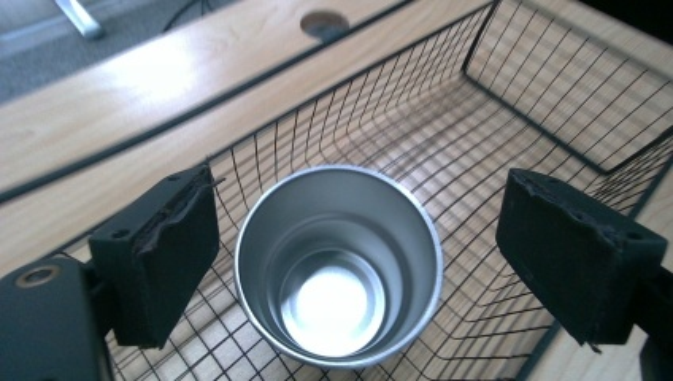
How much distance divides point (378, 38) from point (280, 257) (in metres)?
0.247

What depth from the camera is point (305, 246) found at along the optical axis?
7.60 inches

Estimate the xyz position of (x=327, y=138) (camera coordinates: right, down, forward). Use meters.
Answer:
(-0.005, -0.039, 0.264)

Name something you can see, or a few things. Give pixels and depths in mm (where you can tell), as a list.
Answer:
- shiny silver steel cup (338, 265): 203 mm
- black wire-mesh basket (546, 88)

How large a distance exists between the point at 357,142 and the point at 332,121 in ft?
0.092

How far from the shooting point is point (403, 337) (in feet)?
0.373

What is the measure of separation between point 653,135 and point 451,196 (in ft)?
0.648

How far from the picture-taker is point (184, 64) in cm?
29.9

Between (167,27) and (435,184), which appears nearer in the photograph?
(435,184)

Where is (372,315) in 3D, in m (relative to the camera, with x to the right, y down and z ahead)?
(0.021, 0.070, 0.191)

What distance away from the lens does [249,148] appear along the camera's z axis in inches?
10.13

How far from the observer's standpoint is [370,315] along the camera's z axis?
19.1cm

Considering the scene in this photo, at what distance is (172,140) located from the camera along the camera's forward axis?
10.09 inches

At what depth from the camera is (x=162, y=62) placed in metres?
0.298

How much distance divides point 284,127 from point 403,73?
0.395ft

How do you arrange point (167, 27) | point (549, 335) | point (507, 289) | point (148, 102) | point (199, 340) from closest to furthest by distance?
point (549, 335) → point (199, 340) → point (507, 289) → point (148, 102) → point (167, 27)

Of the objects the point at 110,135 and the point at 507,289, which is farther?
the point at 110,135

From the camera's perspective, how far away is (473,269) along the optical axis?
0.218 metres
